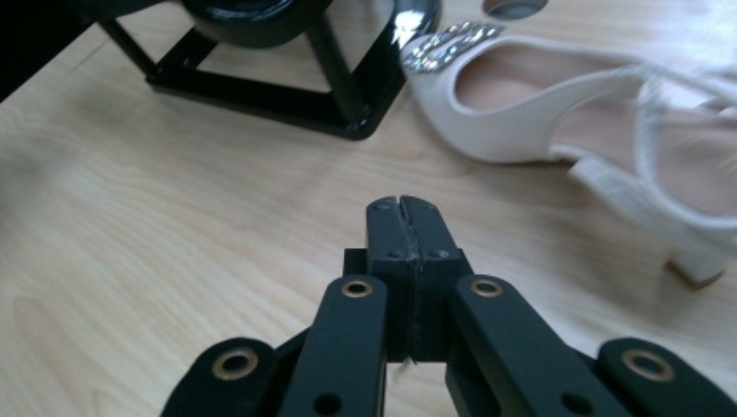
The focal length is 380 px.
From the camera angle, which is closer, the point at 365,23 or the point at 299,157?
the point at 299,157

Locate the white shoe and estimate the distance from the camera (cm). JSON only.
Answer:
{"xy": [557, 96], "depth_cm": 15.8}

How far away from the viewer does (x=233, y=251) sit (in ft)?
0.82

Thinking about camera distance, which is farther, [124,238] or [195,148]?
[195,148]

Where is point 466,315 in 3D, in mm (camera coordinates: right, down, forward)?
(18, 19, 67)

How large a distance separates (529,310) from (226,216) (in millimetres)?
238

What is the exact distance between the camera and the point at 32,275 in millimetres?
295

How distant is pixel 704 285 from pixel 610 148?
81 millimetres

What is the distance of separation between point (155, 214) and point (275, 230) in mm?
111

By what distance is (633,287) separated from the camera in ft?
0.56

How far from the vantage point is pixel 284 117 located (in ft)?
0.96

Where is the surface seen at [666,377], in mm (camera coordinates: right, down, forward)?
(42, 24, 53)

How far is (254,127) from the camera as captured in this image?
0.31 m

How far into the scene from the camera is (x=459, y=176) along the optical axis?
9.02 inches

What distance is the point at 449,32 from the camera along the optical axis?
242mm

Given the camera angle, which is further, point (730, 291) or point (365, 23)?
point (365, 23)

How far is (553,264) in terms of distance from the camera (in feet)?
0.61

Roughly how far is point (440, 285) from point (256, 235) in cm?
19.2
